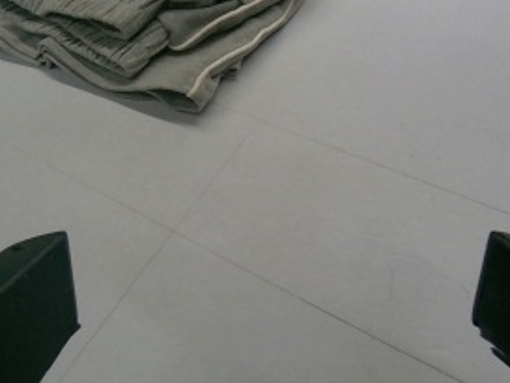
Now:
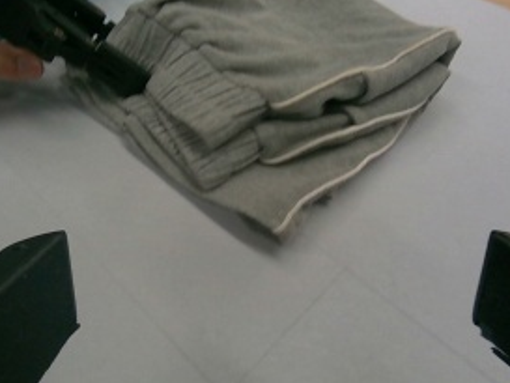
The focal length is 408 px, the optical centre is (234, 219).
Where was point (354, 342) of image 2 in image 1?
[274, 169]
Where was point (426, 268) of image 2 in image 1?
[326, 105]
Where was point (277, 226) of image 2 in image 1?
[190, 90]
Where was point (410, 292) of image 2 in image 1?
[315, 124]
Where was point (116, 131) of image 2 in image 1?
[37, 65]
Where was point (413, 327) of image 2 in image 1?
[322, 148]
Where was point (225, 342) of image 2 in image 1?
[166, 194]
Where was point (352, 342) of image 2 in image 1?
[273, 169]
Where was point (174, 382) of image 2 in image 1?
[129, 231]
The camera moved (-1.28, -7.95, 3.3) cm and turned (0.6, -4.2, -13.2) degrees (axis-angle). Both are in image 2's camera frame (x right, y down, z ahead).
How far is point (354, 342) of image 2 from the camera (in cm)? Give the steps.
In image 1: (274, 169)
Lens distortion: small
Corrected for the turn = (274, 169) rotated by (-0.6, 4.2, 13.2) degrees = (314, 187)
Shift in y = 187 - 342 = -155 px
Pixels from centre = 187 - 219 = -32 px
Depth = (focal length * move down - pixels from centre * move ahead) / shift = (408 * (-7.95) - (-32) * 3.3) / (-155) = (-3243.6 - (-105.6)) / (-155) = -3138 / (-155) = 20.2 cm
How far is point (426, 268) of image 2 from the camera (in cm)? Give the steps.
In image 1: (326, 105)
Lens distortion: small
Corrected for the turn = (326, 105) rotated by (-0.6, 4.2, 13.2) degrees = (381, 135)
Shift in y = 135 - 268 = -133 px
Pixels from centre = 135 - 219 = -84 px
Depth = (focal length * move down - pixels from centre * move ahead) / shift = (408 * (-7.95) - (-84) * 3.3) / (-133) = (-3243.6 - (-277.2)) / (-133) = -2966.4 / (-133) = 22.3 cm
